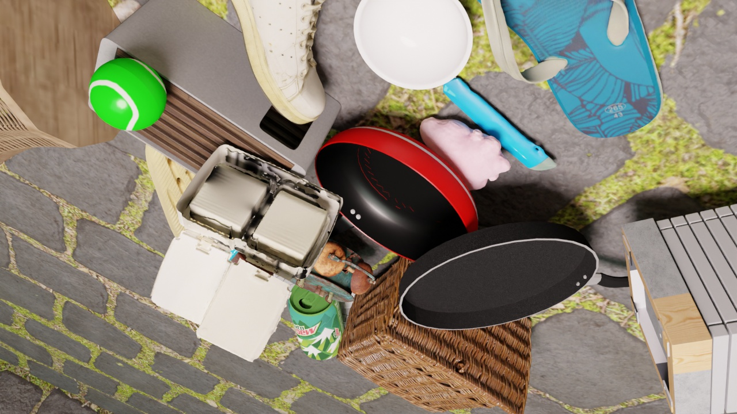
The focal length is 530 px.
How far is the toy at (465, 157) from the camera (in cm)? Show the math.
Endpoints: (430, 117), (494, 181)
Real size ≈ 9.9 cm
Size in the image = √((494 − 430)² + (181 − 117)²) = 91 px
Distance = focal length × real size ÷ size in the image = 530 × 9.9 ÷ 91 = 57.7 cm
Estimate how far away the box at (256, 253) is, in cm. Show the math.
Endpoints: (145, 152), (328, 238)
Real size ≈ 19.9 cm
Size in the image = √((328 − 145)² + (238 − 152)²) = 202 px
Distance = focal length × real size ÷ size in the image = 530 × 19.9 ÷ 202 = 52.2 cm
